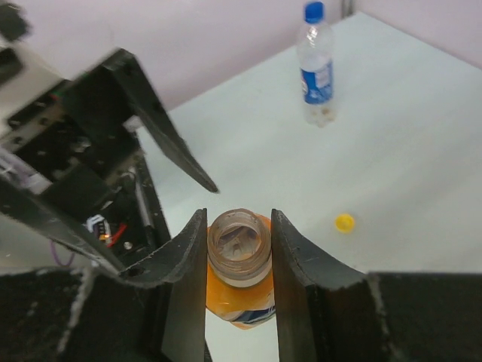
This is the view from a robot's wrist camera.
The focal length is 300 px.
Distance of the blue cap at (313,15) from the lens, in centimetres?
44.4 cm
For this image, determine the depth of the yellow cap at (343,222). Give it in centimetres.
47.7 cm
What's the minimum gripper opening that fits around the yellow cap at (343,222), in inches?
1.2 in
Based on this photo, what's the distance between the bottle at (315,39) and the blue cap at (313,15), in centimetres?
3.7 cm
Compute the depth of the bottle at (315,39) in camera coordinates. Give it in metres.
0.471 m
